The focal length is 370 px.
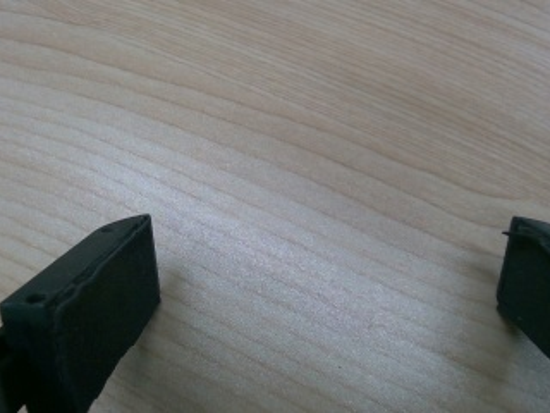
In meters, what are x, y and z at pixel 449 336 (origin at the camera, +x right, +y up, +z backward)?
(0.046, -0.034, -0.096)

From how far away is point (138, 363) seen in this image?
98 millimetres

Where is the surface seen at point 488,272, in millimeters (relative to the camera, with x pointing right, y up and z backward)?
(60, -19, -102)

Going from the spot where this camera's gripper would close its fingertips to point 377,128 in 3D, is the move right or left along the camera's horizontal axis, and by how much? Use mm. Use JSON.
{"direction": "right", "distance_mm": 19}

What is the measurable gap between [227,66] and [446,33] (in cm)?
8.2

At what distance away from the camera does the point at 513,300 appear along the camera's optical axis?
0.263 feet

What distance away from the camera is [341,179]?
0.115 metres

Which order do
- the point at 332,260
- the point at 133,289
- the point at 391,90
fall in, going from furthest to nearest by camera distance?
the point at 391,90, the point at 332,260, the point at 133,289

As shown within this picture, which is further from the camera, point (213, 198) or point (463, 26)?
point (463, 26)

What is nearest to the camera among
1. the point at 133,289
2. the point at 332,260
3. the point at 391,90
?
the point at 133,289

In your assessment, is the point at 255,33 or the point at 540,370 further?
the point at 255,33

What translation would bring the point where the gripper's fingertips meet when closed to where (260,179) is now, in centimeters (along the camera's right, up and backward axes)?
(-1.9, 1.5, -0.5)

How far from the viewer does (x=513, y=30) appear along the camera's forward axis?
0.136 m

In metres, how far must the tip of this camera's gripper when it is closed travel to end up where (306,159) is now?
0.023

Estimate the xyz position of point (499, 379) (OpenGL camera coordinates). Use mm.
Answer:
(57, -44, -91)

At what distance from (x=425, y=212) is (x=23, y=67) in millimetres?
148

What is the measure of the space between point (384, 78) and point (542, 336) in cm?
9.3

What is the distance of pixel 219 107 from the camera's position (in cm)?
12.8

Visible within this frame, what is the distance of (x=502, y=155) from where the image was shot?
0.116 m

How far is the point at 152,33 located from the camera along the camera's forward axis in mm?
142

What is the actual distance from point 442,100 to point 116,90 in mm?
113

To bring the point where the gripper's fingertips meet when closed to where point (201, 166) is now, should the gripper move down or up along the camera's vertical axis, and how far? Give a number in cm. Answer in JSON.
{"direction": "up", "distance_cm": 1.9}

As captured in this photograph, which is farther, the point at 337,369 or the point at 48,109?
the point at 48,109

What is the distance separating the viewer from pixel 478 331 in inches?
3.77

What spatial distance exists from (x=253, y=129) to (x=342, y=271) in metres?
0.054

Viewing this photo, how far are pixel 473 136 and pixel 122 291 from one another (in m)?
0.112

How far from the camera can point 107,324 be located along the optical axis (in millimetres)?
69
